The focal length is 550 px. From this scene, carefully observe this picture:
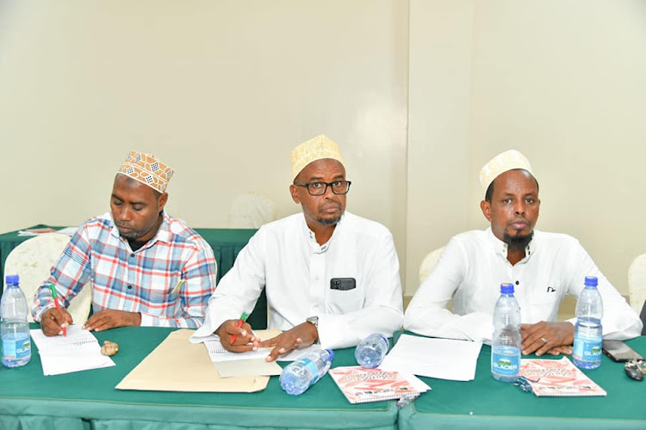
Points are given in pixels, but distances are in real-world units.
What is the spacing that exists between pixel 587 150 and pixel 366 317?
418cm

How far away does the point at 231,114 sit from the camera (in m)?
5.71

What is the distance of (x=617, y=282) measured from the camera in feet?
17.9

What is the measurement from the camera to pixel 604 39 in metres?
5.22

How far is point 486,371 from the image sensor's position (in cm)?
174

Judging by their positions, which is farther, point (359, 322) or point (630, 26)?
point (630, 26)

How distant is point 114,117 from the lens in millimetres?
5805

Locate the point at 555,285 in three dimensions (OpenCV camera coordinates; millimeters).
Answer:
(1037, 316, 2445)

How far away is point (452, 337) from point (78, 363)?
1.32m

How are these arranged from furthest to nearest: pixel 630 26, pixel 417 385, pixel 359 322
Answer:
1. pixel 630 26
2. pixel 359 322
3. pixel 417 385

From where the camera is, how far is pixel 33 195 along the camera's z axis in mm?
5977

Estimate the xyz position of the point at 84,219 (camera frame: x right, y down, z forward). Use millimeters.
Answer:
(-2561, 51, 5906)

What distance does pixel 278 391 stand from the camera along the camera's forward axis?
1.61 meters

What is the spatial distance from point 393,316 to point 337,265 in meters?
0.42

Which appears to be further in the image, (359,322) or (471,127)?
(471,127)

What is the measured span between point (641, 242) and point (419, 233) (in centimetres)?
220

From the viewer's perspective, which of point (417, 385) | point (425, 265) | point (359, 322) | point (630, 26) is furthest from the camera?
point (630, 26)

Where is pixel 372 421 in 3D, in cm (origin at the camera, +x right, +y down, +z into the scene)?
(13, 56, 148)

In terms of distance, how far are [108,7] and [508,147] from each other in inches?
171

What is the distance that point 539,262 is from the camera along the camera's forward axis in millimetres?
2439

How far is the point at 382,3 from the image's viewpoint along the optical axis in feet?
17.9

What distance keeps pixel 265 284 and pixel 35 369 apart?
42.1 inches

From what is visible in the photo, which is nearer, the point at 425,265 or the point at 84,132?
the point at 425,265
